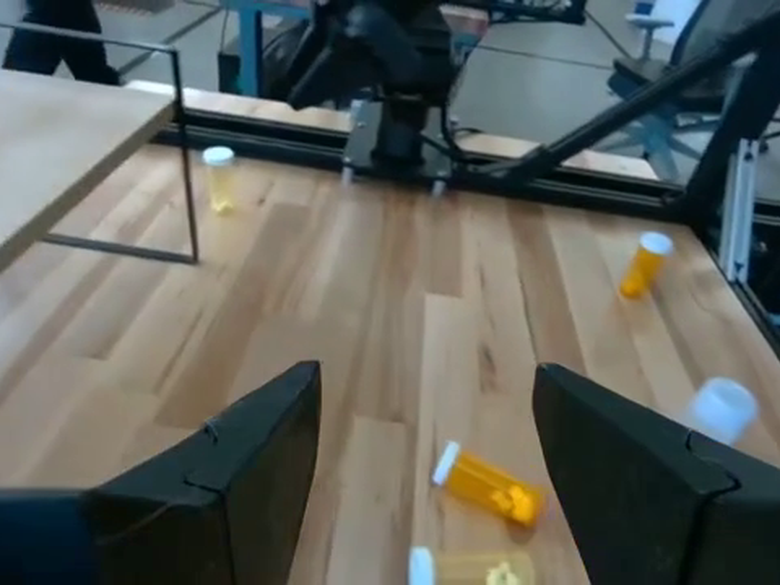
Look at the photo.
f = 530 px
<question>Compared with the yellow bottle near column 475, row 480, does the white cap near column 218, row 155 need the focus ring turned more toward infinity?</question>
<answer>yes</answer>
<question>Reading the image line by line, starting at the top like a page of text, which of the yellow bottle near column 475, row 480 or the white cap near column 218, row 155 comes later?</question>
<answer>the yellow bottle</answer>
<question>For a vector drawn from the yellow bottle near column 475, row 480 to the white cap near column 218, row 155 in image coordinates, does its horizontal component point right or left?</question>
<answer>left</answer>
<question>With two side-by-side cameras at this spot, which would have the bigger pixel offset between views: the yellow bottle near column 475, row 480 or the white cap near column 218, row 155?</question>
<answer>the yellow bottle</answer>
<question>If you edit the photo so the yellow bottle near column 475, row 480 and the white cap near column 218, row 155 trade places, would the yellow bottle near column 475, row 480 then be on the right or left of the white cap near column 218, row 155?</question>
<answer>left</answer>
<question>Viewed upside down, would the yellow bottle near column 475, row 480 look lower in the photo than the white cap near column 218, row 155?</question>
<answer>no</answer>
